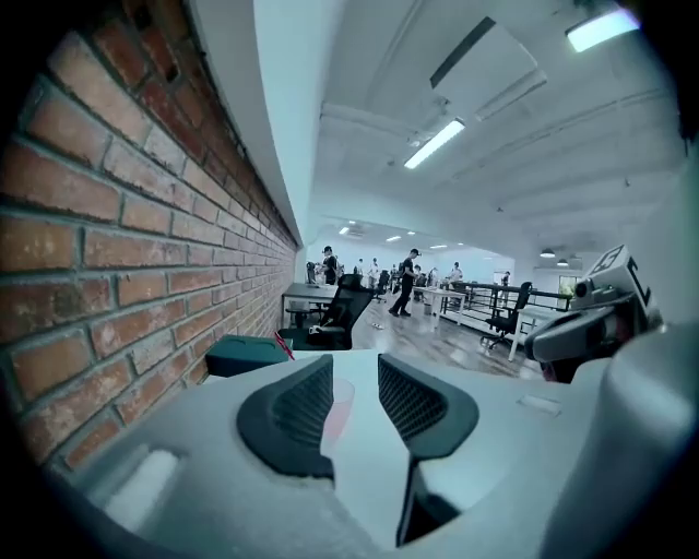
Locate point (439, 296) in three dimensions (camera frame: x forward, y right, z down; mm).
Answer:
(3418, 1970, 428)

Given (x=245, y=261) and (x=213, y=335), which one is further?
(x=245, y=261)

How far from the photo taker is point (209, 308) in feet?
1.262

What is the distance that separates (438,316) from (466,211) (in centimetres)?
269.5

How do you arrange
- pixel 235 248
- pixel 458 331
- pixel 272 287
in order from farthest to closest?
pixel 458 331 > pixel 272 287 > pixel 235 248

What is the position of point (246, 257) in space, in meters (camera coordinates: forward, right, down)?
(0.656, -0.465, -0.090)

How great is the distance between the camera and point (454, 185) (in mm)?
3112

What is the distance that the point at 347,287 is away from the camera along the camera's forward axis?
1642 mm

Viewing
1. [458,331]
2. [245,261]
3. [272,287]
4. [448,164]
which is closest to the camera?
[245,261]

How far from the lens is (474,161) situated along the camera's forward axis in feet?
7.186

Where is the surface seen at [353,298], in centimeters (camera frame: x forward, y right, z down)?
(156.5, 1.9, 20.4)

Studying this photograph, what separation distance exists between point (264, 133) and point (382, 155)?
2805 mm

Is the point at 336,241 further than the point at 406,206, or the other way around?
the point at 336,241

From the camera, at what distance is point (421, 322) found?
11.698 ft

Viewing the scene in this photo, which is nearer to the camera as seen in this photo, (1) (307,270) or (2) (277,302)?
(2) (277,302)

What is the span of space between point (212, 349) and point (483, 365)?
2.692 m

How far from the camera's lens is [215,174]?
32.2 centimetres

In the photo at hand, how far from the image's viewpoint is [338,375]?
1.574ft

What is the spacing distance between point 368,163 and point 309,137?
199.9cm

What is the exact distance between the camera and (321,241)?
4.346m

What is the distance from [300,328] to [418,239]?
4132mm

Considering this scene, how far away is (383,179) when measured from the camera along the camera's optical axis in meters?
3.083

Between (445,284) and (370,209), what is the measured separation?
272.4cm
